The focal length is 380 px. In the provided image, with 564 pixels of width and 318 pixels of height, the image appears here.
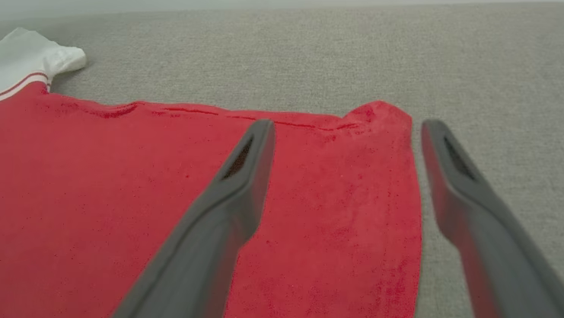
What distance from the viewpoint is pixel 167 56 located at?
1.123 feet

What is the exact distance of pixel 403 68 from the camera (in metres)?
0.280

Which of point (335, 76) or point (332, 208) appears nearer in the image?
point (332, 208)

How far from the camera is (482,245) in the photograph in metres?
0.069

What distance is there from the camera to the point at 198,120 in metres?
0.270

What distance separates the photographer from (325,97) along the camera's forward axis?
0.882 ft

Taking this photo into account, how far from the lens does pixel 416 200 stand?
0.204m

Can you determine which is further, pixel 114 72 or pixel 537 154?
pixel 114 72

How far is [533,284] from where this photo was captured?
0.197 ft

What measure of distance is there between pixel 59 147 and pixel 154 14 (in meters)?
0.216

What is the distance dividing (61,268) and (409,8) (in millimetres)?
356

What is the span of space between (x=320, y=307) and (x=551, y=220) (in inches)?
5.16

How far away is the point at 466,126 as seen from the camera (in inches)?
9.11

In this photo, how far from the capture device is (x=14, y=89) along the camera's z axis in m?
0.337

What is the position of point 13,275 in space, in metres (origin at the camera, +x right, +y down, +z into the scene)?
(-0.140, 0.060, 0.223)

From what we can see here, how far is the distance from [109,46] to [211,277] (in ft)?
1.183

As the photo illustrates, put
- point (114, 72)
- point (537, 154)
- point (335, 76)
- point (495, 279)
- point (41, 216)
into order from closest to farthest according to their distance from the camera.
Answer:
point (495, 279), point (537, 154), point (41, 216), point (335, 76), point (114, 72)

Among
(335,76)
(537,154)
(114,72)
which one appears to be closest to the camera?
(537,154)

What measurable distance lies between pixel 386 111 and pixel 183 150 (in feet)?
0.451

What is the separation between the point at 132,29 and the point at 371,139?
295mm

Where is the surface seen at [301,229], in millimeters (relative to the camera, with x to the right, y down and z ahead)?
(11, 37, 206)

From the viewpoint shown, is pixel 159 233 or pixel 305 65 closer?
pixel 159 233

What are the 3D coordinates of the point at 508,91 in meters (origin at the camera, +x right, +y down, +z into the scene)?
(0.165, -0.048, 0.246)
